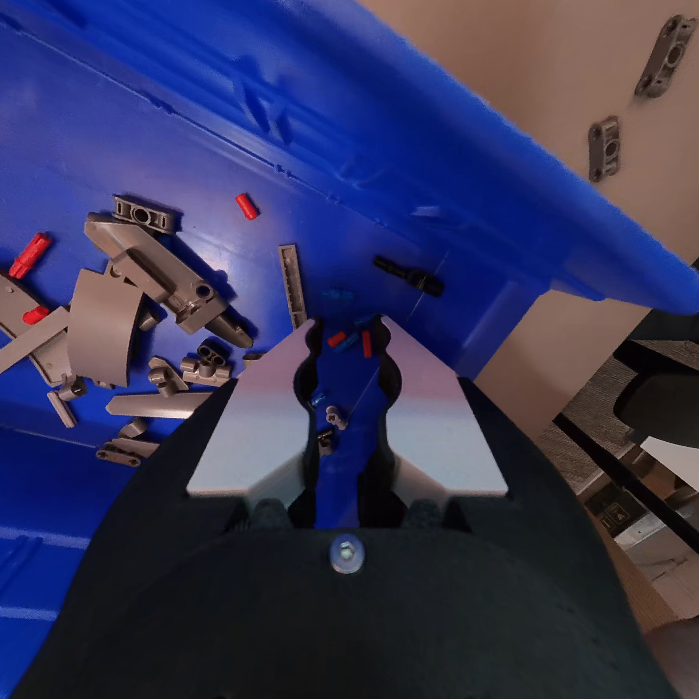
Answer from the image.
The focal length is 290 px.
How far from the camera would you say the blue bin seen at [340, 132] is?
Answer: approximately 0.056 metres
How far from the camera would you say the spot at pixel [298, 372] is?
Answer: approximately 0.096 metres
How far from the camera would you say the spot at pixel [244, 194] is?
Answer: approximately 0.122 metres
